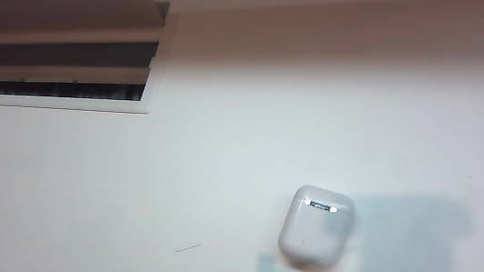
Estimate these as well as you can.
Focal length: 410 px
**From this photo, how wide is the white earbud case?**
approximately 1.7 inches

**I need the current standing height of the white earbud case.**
approximately 0.7 inches

